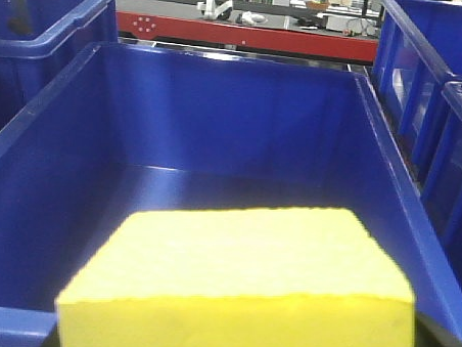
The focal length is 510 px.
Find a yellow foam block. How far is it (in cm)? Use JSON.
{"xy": [236, 341], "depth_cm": 7.6}
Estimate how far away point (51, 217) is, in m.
0.511
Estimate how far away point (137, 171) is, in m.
0.711
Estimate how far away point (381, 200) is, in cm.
46.3
